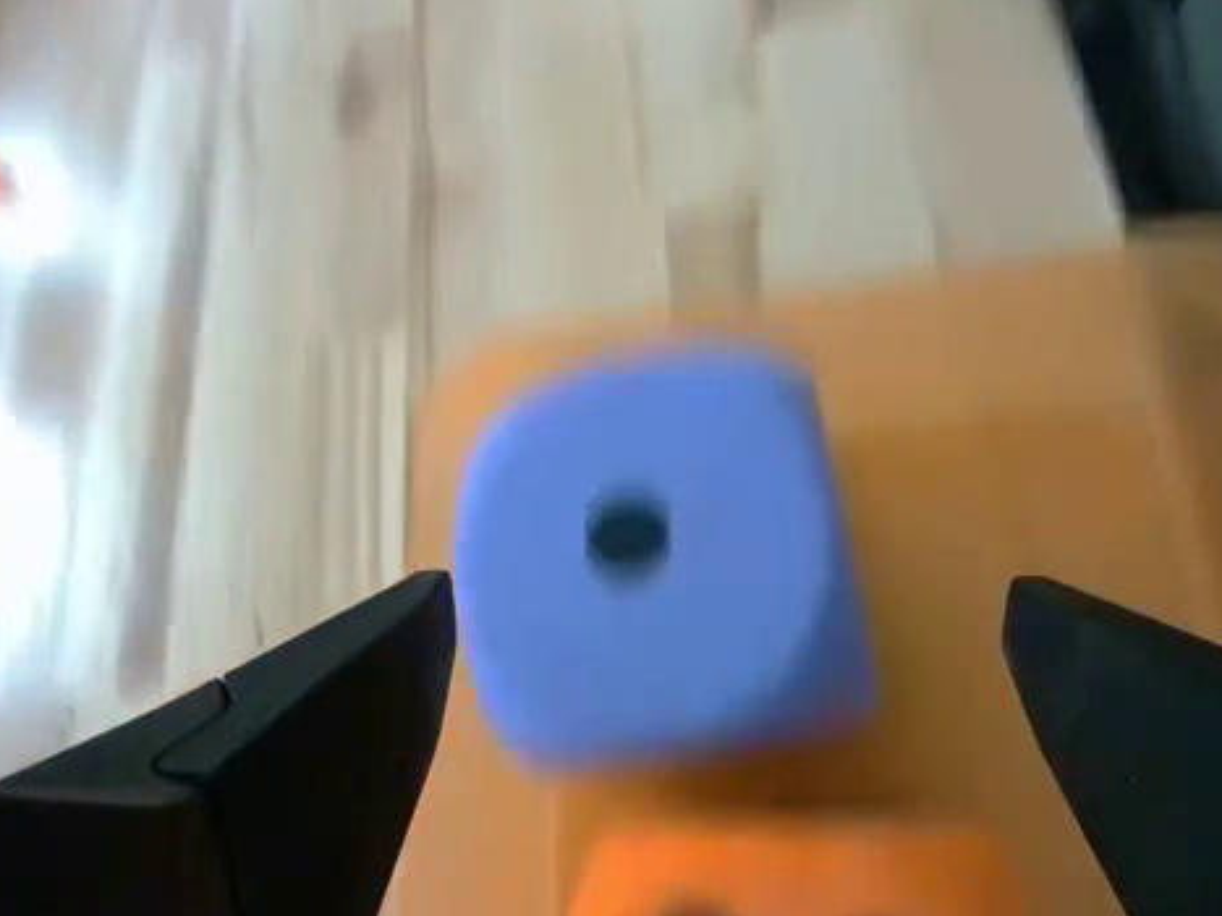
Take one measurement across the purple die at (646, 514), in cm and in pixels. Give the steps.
Actual size ≈ 8.0 cm
Edges: (621, 360), (685, 755)
Size in pixels = √((685 − 621)² + (755 − 360)²) = 400 px
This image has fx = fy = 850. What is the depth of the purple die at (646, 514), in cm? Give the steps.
Depth = focal length × actual size / size in pixels = 850 × 8.0 / 400 = 17.0 cm
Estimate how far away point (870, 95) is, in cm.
28.1
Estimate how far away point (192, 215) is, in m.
0.341
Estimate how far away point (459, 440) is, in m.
0.278
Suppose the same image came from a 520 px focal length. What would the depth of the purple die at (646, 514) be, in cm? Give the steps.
Depth = focal length × actual size / size in pixels = 520 × 8.0 / 400 = 10.4 cm
